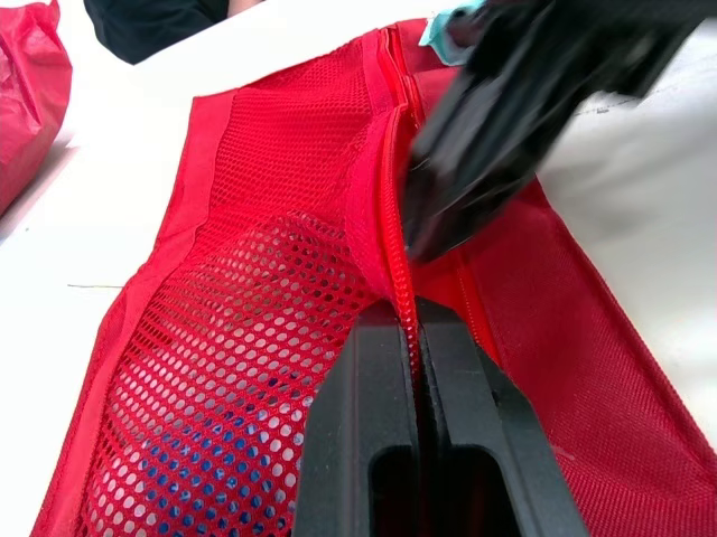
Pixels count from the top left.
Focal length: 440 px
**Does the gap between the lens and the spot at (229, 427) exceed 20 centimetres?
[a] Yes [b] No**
[b] No

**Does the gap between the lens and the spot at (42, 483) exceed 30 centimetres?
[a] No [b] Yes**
[a] No

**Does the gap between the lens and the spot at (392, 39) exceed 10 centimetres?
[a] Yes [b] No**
[a] Yes

